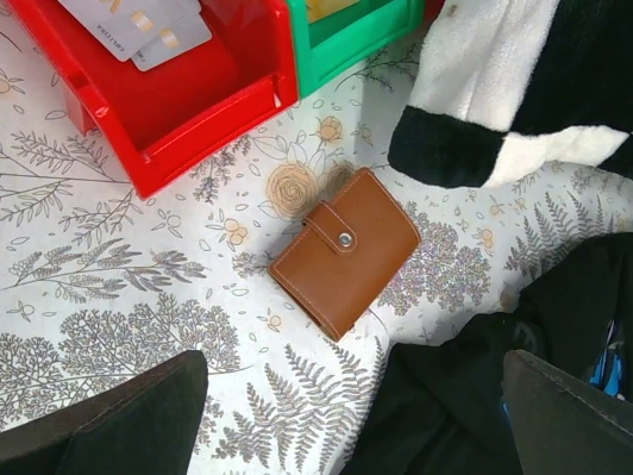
Along the camera's viewing axis, the red rectangular plastic tray seen at (x=215, y=107) is 295 millimetres out.
The left/right gap between the gripper fingers and the red rectangular plastic tray seen at (x=215, y=107) measures 84 millimetres to the left.
Counting only the direction the gripper points, the green plastic tray seen at (x=357, y=49) is ahead of the jaw tips by 268 millimetres.
